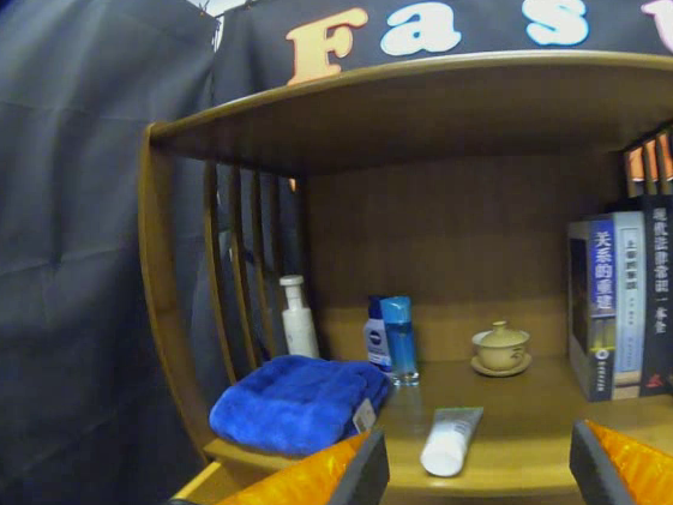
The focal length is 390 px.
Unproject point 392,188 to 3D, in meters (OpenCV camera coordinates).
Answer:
(0.094, -0.127, 0.674)

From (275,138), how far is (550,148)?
397 millimetres

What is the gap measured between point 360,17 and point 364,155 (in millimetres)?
902

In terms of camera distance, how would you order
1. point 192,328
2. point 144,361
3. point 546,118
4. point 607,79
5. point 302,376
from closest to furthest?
point 607,79 < point 546,118 < point 302,376 < point 144,361 < point 192,328

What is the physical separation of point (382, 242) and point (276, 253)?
18.6 centimetres

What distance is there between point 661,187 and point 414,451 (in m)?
0.465

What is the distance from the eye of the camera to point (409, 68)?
28.1 centimetres

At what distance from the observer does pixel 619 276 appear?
34.8 centimetres

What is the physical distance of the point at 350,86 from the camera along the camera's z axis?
311 millimetres

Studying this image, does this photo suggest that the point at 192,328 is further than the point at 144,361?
Yes

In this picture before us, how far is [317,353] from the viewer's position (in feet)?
2.038

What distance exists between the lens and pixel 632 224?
0.341m

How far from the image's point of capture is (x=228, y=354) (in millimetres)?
491

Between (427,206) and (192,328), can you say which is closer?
(427,206)

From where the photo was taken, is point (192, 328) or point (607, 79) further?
point (192, 328)

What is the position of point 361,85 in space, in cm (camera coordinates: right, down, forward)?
(1.1, -16.1, 30.9)

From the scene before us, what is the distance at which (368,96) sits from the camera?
33.7 cm

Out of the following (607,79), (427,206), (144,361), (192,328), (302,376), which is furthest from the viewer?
(192,328)

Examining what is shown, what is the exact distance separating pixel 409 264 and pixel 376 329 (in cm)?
14.9

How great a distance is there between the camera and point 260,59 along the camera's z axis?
4.133 ft

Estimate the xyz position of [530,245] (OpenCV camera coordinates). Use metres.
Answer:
(0.310, -0.016, 0.578)

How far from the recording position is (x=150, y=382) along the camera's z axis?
0.938 m

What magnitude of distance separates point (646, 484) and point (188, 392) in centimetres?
43.8
